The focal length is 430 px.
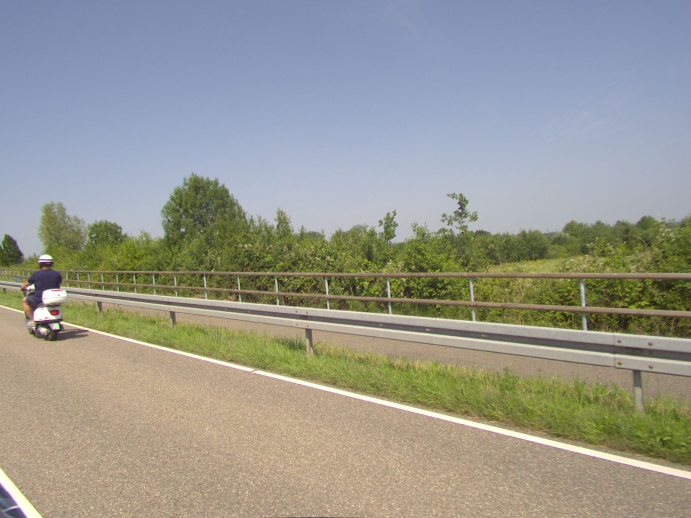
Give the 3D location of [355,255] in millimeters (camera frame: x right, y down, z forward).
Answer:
(291, -102, 13731)

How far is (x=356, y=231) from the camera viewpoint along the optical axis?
1304 centimetres

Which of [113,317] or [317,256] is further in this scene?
[317,256]

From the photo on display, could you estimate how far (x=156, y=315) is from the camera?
11.4 meters

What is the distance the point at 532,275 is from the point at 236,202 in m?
15.8

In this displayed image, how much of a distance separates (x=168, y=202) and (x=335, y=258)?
12513 mm

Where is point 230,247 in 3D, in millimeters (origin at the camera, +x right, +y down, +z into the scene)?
(-4210, -418, 15576)

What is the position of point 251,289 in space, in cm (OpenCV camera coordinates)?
(-318, 98, 1431)

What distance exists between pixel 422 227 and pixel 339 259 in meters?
3.28

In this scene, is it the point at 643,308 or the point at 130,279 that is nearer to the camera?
the point at 643,308

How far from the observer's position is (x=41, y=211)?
4399cm

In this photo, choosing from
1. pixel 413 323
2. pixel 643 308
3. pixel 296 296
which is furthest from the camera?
pixel 296 296

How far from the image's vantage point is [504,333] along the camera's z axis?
8.35m

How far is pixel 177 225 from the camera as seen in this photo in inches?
799

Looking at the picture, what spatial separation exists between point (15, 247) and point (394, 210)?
2665 inches

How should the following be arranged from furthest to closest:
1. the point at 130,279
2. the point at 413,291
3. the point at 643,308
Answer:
1. the point at 130,279
2. the point at 413,291
3. the point at 643,308

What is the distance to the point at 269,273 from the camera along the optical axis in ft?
41.7

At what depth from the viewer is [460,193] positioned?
1187 cm

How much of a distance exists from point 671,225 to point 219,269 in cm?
1303

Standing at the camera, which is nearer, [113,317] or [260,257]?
[113,317]

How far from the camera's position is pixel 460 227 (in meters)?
12.3

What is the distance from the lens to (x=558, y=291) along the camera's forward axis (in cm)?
900

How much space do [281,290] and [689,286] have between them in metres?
9.58
